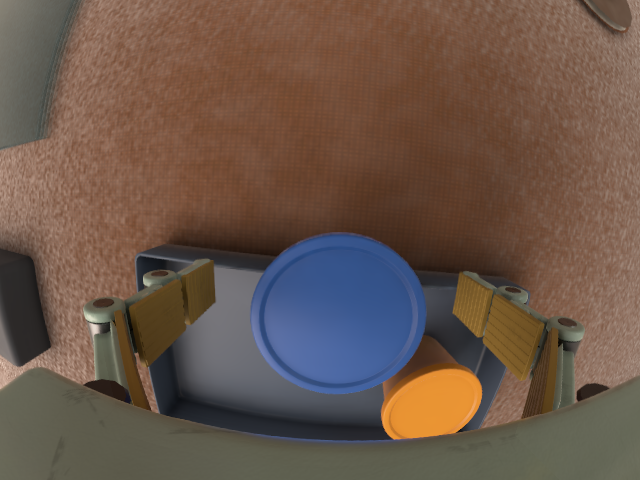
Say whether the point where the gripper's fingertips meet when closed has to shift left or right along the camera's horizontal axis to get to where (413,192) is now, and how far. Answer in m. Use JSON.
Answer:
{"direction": "right", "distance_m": 0.073}

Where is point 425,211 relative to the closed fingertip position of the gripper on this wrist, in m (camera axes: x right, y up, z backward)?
(0.085, 0.061, -0.056)

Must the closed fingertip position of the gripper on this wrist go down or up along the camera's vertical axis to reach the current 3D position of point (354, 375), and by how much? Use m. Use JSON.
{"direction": "down", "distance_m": 0.038}

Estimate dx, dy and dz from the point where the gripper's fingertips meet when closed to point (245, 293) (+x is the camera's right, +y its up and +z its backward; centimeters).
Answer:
(-8.4, -1.7, -7.2)

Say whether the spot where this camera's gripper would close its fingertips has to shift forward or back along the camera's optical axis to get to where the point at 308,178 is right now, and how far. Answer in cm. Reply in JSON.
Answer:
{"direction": "forward", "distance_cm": 5.5}

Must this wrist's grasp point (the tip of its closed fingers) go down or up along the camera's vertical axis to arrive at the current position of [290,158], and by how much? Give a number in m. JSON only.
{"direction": "up", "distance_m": 0.107}

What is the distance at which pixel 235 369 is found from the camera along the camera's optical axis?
284 mm

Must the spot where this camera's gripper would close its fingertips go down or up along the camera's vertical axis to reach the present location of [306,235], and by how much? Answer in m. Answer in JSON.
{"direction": "up", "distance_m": 0.038}

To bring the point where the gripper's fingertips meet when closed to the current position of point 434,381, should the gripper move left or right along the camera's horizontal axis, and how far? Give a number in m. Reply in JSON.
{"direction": "right", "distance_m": 0.076}

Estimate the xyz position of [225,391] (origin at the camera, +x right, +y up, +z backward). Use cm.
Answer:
(-10.9, -17.5, -29.0)

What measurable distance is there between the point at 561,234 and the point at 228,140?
373mm

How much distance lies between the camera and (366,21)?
22.4 centimetres

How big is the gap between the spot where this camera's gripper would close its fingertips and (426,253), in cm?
11.0

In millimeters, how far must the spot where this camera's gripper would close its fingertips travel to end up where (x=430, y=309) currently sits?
123

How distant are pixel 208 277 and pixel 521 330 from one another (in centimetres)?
19.1

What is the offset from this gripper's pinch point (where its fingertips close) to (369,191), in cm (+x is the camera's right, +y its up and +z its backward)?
(3.2, 7.7, -5.5)

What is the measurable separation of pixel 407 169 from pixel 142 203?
0.266 meters

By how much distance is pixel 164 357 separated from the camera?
0.881 feet

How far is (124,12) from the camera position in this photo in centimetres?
22.2

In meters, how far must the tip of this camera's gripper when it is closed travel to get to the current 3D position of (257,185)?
0.123
